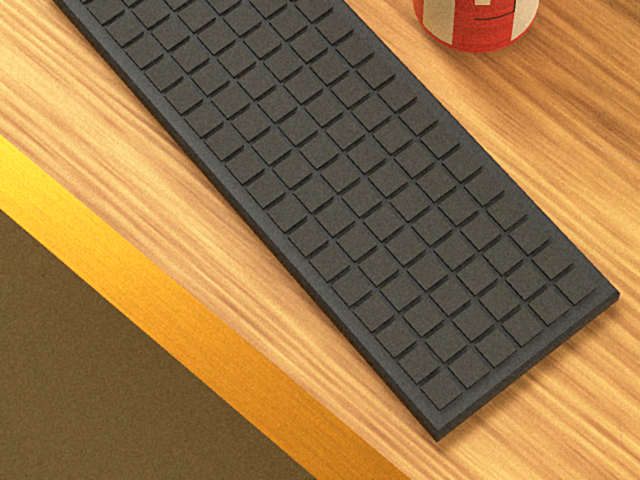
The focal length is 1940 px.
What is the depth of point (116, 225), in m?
1.095
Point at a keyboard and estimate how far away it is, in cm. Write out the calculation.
Location: (358, 189)
Opposite edges: (248, 225), (417, 79)
Apparent span = √((417 − 248)² + (225 − 79)²) = 223 px
Real span ≈ 13.1 cm
Distance from the camera = focal length × real span / apparent span = 1940 × 13.1 / 223 = 114.0 cm
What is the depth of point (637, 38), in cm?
113.6
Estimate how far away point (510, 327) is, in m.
1.046
